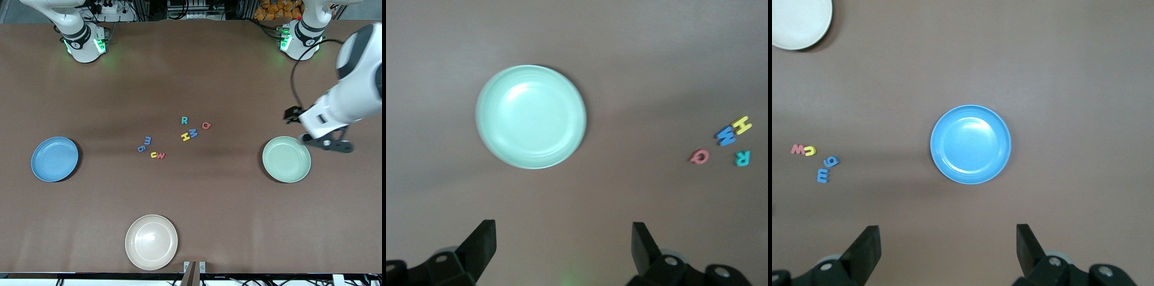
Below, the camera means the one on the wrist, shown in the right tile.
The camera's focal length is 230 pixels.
**Looking at the image, how far left or right of the fingertips is the blue plate at (971, 144) (cm)?**
right by 3

**Tell me the distance between the camera and the blue plate at (971, 144). Use cm. Leave out the unit.**
59

